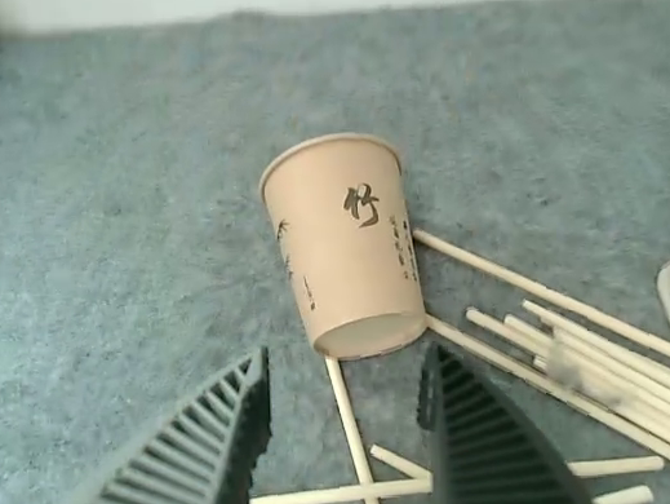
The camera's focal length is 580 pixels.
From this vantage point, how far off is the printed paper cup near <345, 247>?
0.248 meters
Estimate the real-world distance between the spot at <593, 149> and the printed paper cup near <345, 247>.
0.188 meters
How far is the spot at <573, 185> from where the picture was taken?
0.335 meters
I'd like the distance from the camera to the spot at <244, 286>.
0.309 meters
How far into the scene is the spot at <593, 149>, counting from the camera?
0.350 meters
